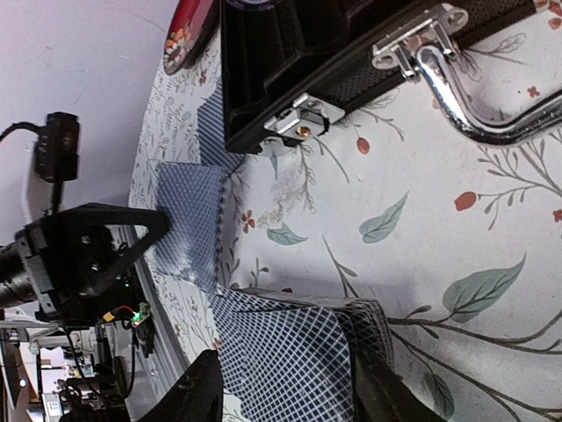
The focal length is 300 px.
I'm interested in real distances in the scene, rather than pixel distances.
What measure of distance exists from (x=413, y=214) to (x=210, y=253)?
0.420ft

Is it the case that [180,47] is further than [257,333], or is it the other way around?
[180,47]

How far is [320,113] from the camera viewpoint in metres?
0.116

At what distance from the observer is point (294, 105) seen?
0.108 metres

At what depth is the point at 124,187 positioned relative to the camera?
550mm

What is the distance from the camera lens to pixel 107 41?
0.407m

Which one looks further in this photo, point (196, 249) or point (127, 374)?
point (127, 374)

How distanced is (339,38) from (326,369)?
11.5 centimetres

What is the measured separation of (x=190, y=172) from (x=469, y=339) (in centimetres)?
17.4

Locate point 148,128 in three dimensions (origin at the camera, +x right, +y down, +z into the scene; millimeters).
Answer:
(-204, -122, 415)

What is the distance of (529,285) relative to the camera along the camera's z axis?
0.220 feet

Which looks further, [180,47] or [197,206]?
[180,47]

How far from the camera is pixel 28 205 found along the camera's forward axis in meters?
0.176

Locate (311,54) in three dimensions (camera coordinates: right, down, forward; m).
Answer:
(0.010, -0.053, 0.093)

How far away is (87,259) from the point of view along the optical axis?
18.2cm

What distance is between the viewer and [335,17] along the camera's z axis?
121 mm

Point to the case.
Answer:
(281,53)

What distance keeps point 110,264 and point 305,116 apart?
177 millimetres
